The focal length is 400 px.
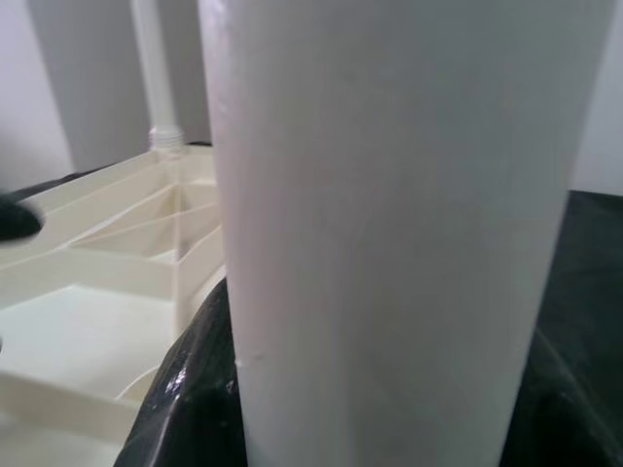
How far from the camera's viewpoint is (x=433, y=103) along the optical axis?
0.046 m

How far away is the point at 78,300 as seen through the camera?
31.0 cm

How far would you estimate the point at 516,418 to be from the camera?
6.2cm

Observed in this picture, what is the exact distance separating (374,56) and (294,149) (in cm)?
1.4

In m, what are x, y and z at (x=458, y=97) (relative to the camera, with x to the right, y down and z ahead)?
(0.017, -0.015, 0.046)

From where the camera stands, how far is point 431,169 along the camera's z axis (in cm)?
4.9

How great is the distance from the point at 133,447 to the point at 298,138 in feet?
0.157

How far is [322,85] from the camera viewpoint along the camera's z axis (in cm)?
4.7

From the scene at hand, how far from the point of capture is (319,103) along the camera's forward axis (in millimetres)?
48

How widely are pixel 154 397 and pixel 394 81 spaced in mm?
56

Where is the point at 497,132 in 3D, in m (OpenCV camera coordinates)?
(0.023, -0.012, 0.048)

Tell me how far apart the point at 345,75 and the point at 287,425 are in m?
0.048

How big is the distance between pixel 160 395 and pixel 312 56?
0.171 ft

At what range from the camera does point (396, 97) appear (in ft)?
0.152

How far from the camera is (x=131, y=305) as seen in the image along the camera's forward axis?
0.304 metres

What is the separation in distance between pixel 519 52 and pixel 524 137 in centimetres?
1.0

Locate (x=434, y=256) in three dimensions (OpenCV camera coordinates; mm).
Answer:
(17, 4, 53)

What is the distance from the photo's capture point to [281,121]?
0.164 feet
